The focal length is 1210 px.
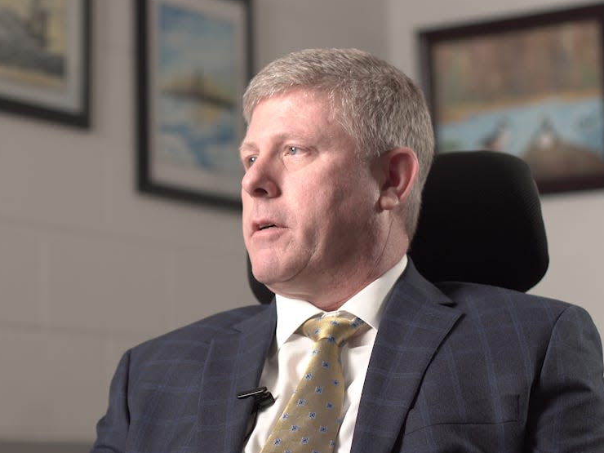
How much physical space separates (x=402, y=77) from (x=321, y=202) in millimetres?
278

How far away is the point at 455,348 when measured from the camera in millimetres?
1751

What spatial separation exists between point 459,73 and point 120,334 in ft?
4.67

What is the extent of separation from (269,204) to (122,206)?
142 centimetres

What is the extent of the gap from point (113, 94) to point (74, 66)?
15cm

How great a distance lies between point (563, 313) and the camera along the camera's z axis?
5.77 feet

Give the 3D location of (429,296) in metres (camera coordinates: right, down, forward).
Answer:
(0.20, 0.11, 1.85)

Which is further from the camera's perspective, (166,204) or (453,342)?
(166,204)

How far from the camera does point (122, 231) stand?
3.21m

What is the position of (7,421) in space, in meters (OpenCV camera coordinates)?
(-0.71, 0.47, 2.91)

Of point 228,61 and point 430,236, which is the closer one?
point 430,236

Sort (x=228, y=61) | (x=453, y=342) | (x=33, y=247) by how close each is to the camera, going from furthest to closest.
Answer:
1. (x=228, y=61)
2. (x=33, y=247)
3. (x=453, y=342)

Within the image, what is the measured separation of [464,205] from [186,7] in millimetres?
1735

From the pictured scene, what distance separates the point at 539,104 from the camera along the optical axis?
3.71 meters

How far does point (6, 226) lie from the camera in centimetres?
296

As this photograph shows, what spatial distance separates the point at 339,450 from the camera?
172 cm

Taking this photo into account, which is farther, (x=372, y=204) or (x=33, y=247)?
(x=33, y=247)

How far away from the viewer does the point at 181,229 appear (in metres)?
3.35

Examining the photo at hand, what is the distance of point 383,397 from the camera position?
1707mm

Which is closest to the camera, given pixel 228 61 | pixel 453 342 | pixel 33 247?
pixel 453 342

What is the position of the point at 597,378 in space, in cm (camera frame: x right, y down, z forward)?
(42, 21, 170)

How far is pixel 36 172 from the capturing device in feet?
9.96

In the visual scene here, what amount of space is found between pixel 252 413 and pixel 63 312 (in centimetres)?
135
